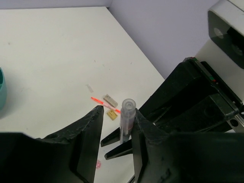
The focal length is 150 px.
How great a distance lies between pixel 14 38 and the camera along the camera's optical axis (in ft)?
1.567

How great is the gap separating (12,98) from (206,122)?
0.451m

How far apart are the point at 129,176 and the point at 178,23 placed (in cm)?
62.7

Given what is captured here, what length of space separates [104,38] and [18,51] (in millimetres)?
346

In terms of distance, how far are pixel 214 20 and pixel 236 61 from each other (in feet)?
0.119

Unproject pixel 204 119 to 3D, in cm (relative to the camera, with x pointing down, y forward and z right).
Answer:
(2.1, 11.9, 6.6)

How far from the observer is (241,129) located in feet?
0.385

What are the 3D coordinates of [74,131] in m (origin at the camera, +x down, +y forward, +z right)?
(0.021, 0.082, -0.026)

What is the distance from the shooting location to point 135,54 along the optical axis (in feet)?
2.394

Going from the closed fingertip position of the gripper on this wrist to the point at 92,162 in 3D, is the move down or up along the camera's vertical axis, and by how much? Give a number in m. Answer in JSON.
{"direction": "down", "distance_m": 0.032}

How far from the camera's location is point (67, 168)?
0.064 metres

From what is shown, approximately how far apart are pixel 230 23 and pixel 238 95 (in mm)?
61

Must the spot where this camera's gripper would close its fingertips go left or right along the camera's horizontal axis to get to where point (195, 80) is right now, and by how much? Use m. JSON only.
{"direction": "right", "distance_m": 0.069}

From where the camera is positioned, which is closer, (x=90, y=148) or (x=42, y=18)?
(x=90, y=148)

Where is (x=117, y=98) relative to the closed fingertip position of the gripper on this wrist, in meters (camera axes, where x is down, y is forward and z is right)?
(0.006, 0.405, -0.012)

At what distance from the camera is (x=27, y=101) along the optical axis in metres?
0.407

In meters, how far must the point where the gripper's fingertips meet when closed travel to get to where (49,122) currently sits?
0.329

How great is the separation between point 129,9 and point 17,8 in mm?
496

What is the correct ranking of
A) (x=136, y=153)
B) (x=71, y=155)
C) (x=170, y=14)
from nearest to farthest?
(x=71, y=155) → (x=136, y=153) → (x=170, y=14)

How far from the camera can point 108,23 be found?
0.755m

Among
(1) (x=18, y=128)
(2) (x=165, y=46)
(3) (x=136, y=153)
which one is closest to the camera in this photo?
(3) (x=136, y=153)

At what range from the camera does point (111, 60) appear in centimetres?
63.5

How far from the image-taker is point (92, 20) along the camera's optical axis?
2.311ft

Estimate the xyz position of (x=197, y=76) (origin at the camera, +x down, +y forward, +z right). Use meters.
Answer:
(-0.014, 0.127, 0.064)

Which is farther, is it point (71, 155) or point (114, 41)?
point (114, 41)

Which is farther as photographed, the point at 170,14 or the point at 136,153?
the point at 170,14

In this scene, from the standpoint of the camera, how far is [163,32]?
0.702 metres
